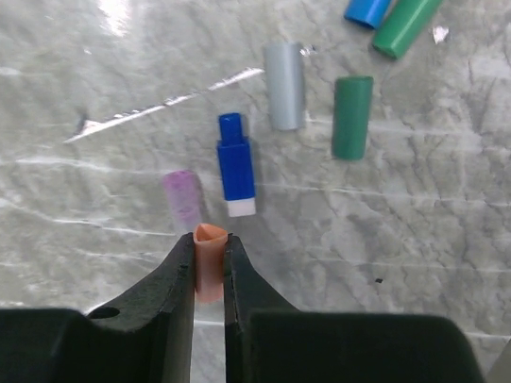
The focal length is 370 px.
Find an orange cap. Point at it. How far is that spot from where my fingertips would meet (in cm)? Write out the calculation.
Where the fingertips would meet: pixel (209, 244), depth ≈ 14.9 cm
Orange cap: pixel (209, 237), depth ≈ 14.0 cm
Ahead = object depth − fingertip depth = 14.0 − 14.9 = -0.9 cm
Right of the fingertips ≈ 0.0 cm
Down from the fingertips ≈ -0.4 cm
Total distance = √(ahead² + right² + down²) = √((-0.9)² + 0.0² + (-0.4)²) = 1.0 cm
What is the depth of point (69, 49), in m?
0.14
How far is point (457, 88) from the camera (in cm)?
14.0
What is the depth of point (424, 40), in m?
0.13
